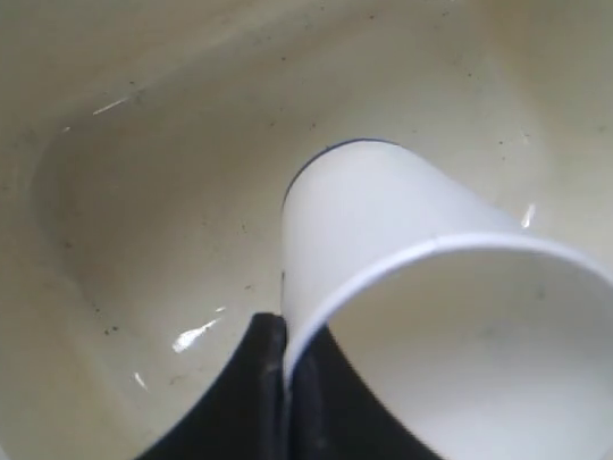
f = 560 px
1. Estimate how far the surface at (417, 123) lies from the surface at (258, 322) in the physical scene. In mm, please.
167
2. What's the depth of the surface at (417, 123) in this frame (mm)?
252
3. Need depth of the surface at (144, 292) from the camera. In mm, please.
221
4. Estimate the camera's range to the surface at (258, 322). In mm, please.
111
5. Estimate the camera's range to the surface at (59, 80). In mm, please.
202
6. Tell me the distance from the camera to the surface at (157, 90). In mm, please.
219
